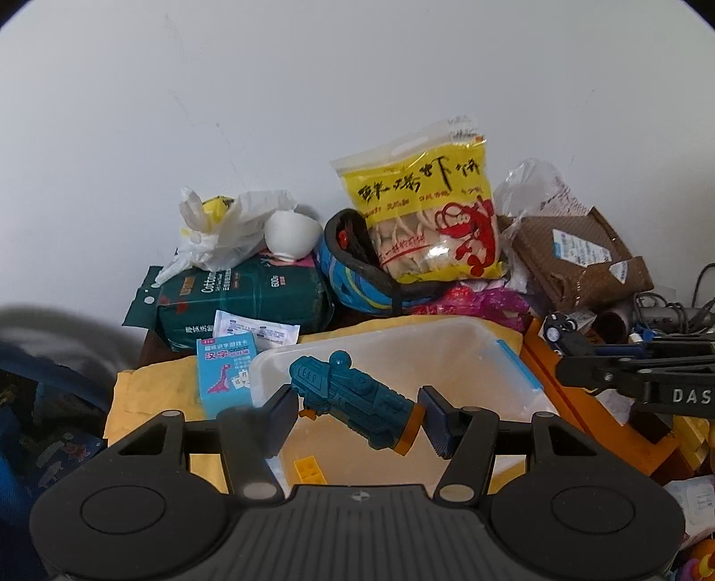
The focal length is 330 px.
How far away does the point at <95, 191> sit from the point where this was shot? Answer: approx. 45.7 cm
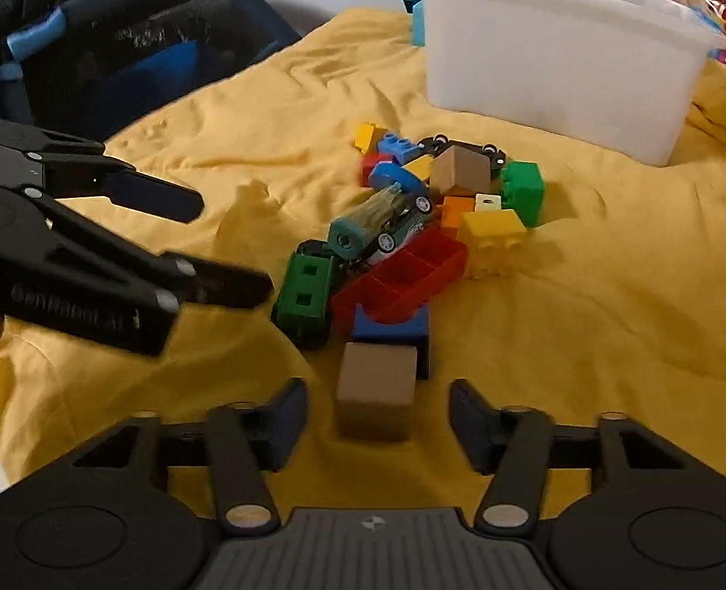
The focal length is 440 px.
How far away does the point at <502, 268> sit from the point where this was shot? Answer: approx. 22.9 cm
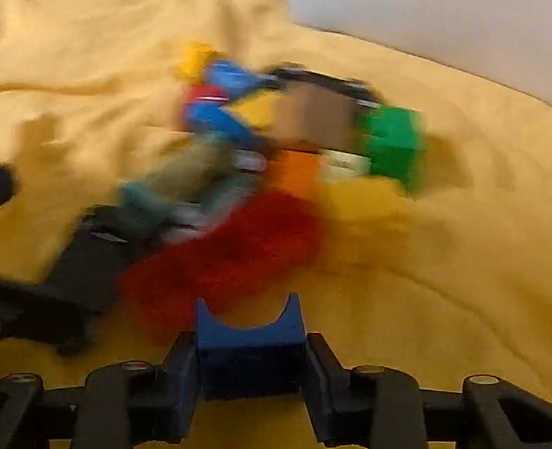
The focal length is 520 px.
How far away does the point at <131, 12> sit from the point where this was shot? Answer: approx. 34.6 cm
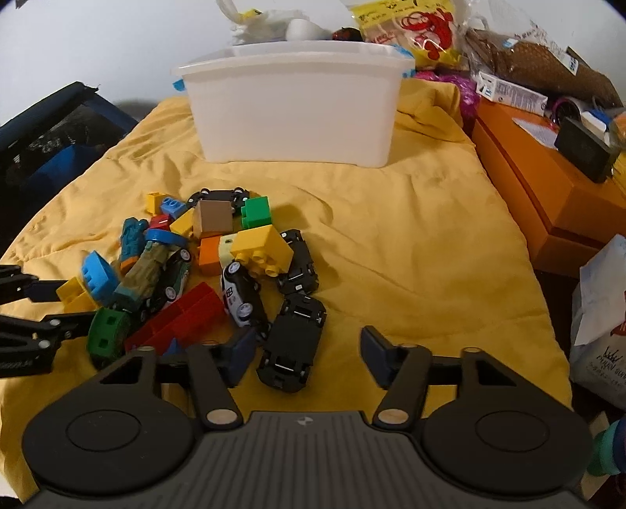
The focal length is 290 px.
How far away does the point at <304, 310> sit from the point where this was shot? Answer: approx. 18.5 cm
